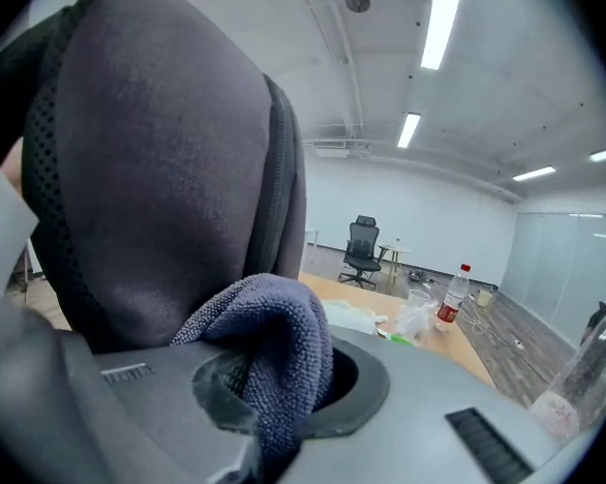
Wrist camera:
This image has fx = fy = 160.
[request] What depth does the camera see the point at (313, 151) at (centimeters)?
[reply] 470.4
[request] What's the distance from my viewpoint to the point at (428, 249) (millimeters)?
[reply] 3721
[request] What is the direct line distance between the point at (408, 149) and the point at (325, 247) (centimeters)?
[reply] 368.4
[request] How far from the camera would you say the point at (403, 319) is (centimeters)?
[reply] 38.2
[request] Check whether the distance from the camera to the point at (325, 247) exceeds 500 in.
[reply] no
